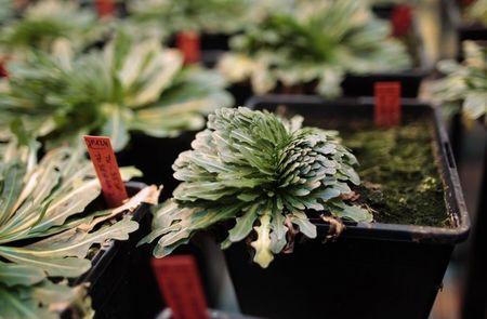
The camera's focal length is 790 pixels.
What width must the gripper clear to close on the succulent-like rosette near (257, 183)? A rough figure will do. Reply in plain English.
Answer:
Around 11 cm, I'd say.
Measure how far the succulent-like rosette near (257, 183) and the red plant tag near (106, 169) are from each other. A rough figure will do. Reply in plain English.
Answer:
Close to 9 cm.
